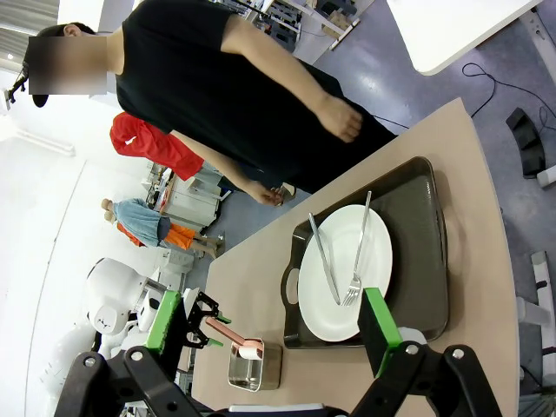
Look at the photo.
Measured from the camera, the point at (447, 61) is 19.9 inches away.
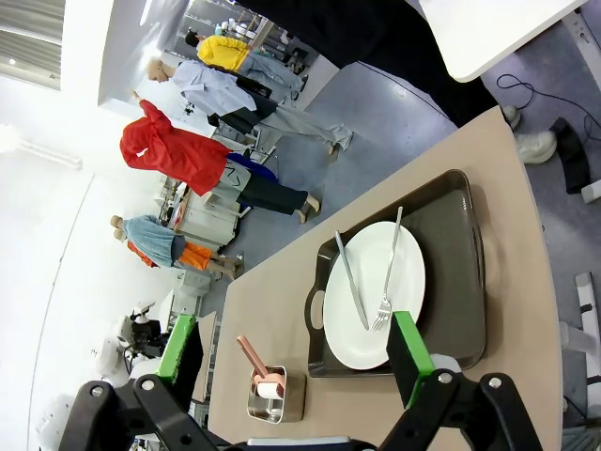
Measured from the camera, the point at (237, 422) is 35.2 inches away.
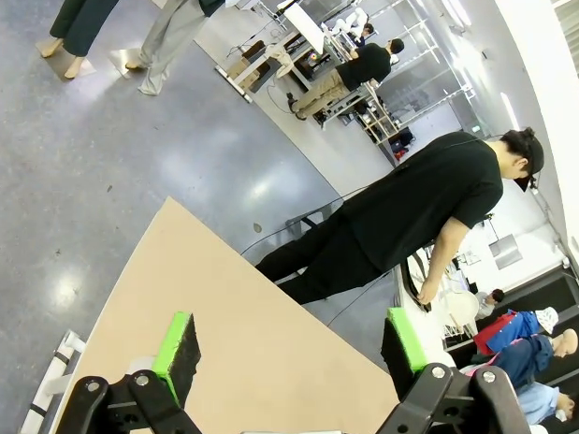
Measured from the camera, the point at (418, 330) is 57.4 inches away.
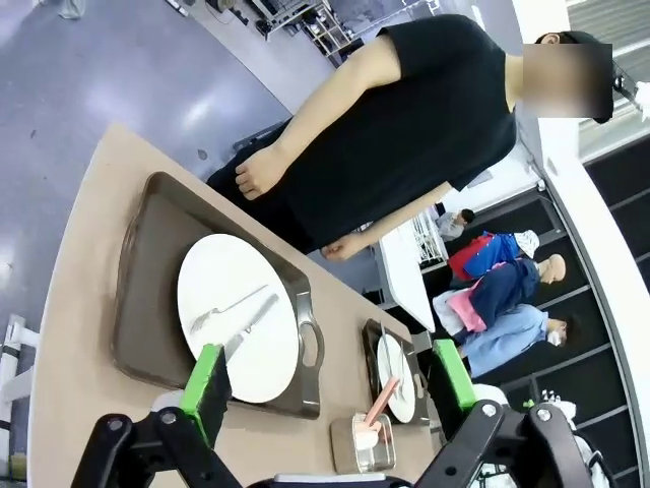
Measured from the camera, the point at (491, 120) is 27.4 inches away.
